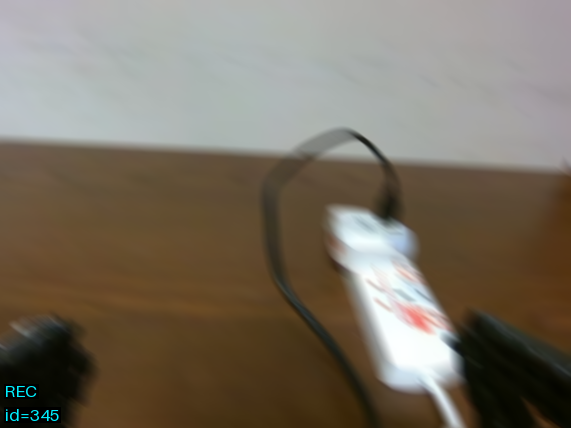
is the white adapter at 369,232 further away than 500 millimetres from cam No
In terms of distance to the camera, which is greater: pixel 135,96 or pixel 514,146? pixel 514,146
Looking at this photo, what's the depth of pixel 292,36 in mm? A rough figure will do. 539
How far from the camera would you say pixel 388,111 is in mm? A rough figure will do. 611
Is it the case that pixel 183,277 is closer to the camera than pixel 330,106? Yes
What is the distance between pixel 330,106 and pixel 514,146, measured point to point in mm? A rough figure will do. 325
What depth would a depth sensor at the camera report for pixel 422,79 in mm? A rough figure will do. 590
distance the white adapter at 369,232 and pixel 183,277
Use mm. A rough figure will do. 174
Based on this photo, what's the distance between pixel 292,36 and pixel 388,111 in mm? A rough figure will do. 189
